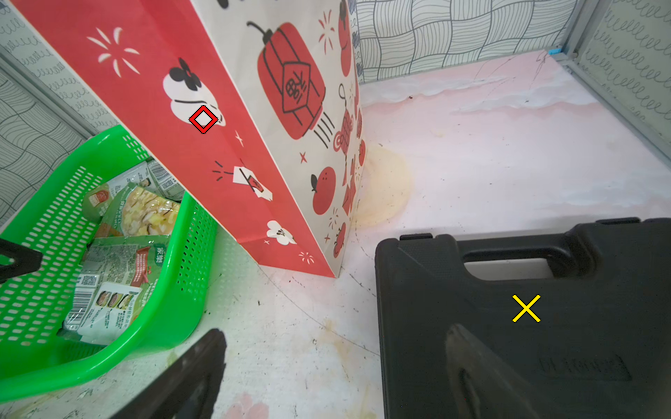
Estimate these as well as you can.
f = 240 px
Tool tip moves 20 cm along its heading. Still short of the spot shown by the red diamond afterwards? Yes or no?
No
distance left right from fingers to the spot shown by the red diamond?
Left 8.9 cm
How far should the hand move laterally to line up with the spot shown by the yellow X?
Right 13.2 cm
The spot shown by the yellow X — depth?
~16.1 cm
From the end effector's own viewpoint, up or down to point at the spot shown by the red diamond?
Up
